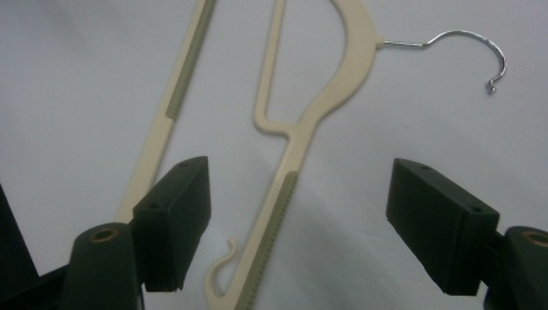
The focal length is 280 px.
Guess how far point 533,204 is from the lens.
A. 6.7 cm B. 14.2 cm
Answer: B.
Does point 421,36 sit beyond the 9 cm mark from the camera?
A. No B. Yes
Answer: B.
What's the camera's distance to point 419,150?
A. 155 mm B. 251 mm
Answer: A.
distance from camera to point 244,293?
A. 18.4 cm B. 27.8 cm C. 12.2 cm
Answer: C.
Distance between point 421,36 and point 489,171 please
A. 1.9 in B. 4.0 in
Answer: B.
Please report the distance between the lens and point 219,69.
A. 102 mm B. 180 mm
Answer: B.
